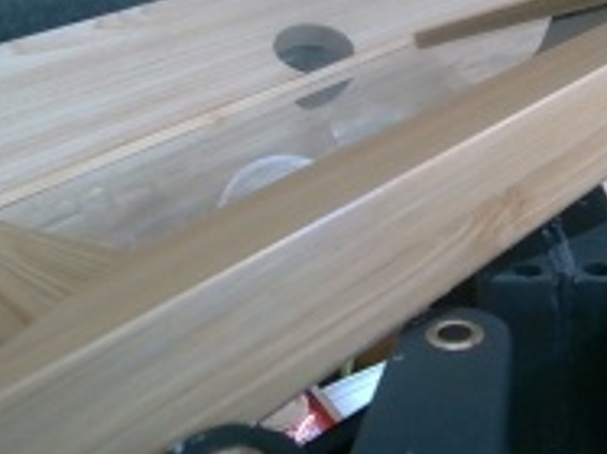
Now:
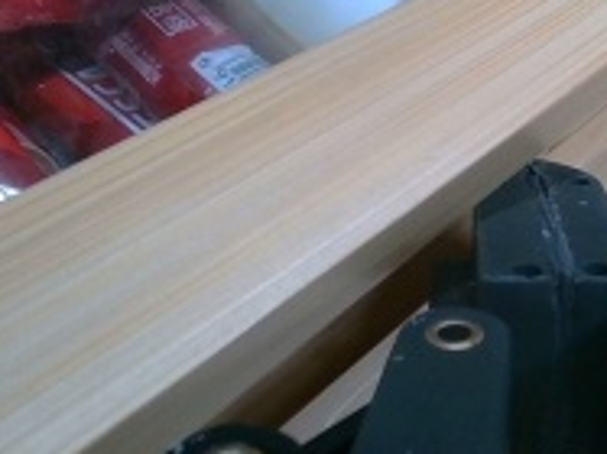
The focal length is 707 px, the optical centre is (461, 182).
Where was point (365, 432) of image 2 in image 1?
on the gripper
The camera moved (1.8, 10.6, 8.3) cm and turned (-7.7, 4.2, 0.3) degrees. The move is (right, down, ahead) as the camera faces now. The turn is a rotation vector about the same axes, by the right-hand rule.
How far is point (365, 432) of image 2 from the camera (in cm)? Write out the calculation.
Match in image 1: it moves with the camera, so can't triangulate
Depth ≈ 5.8 cm
